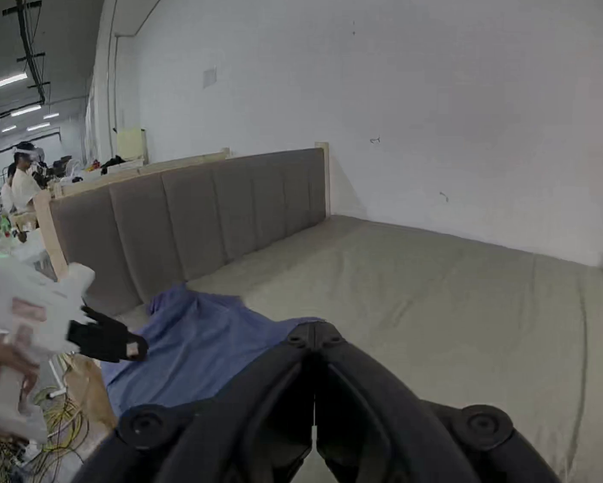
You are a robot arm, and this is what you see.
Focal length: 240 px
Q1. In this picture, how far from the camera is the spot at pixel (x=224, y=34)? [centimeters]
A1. 133.2

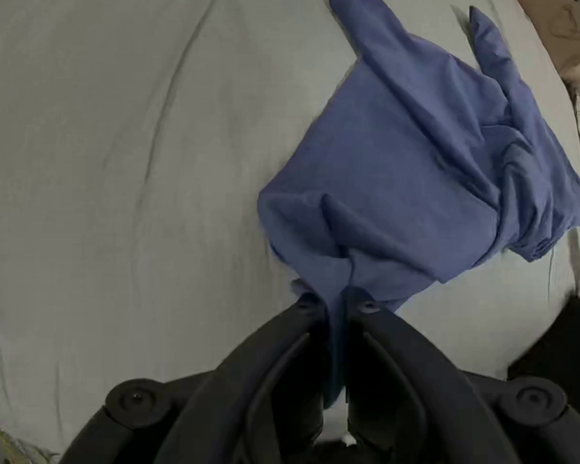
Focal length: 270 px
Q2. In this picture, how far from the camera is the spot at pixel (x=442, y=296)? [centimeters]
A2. 21.2

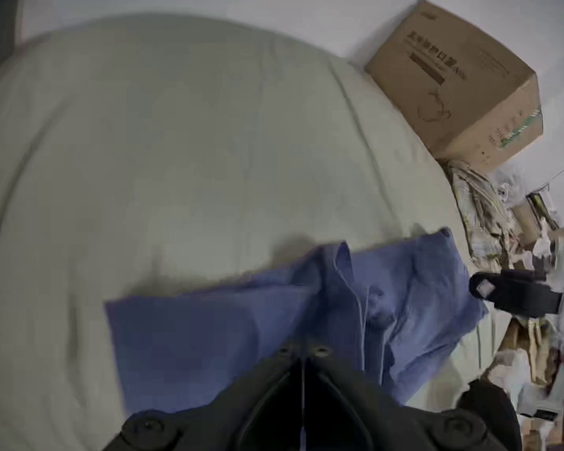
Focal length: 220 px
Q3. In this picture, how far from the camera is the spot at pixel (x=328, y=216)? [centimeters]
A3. 24.6

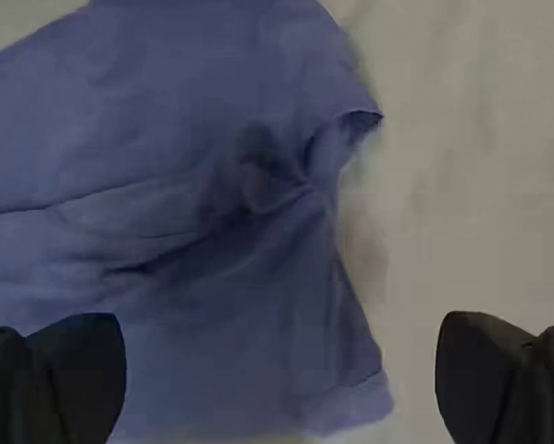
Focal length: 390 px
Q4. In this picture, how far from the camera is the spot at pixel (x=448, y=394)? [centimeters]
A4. 9.7

